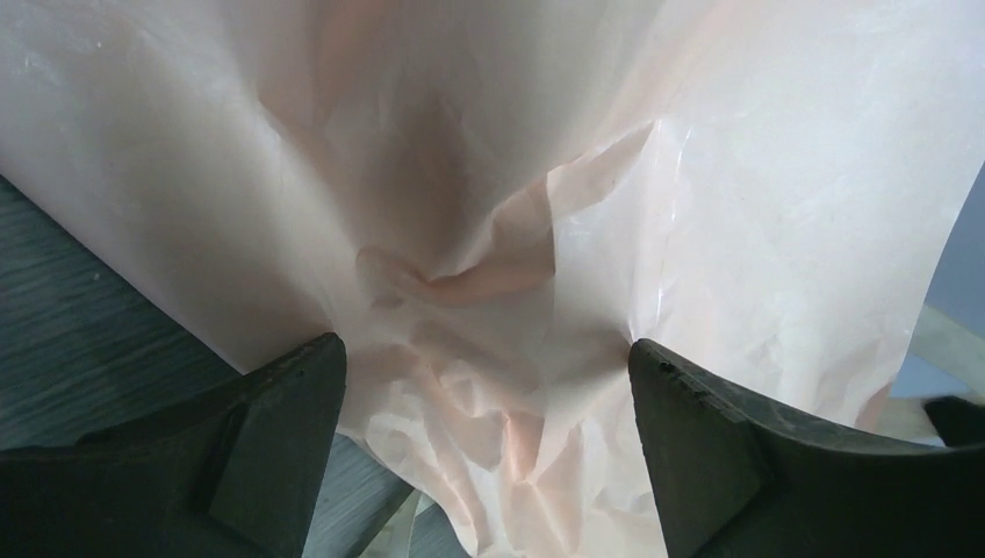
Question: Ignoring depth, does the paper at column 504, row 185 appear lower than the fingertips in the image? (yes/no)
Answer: no

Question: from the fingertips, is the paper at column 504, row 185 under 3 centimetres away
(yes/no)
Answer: no

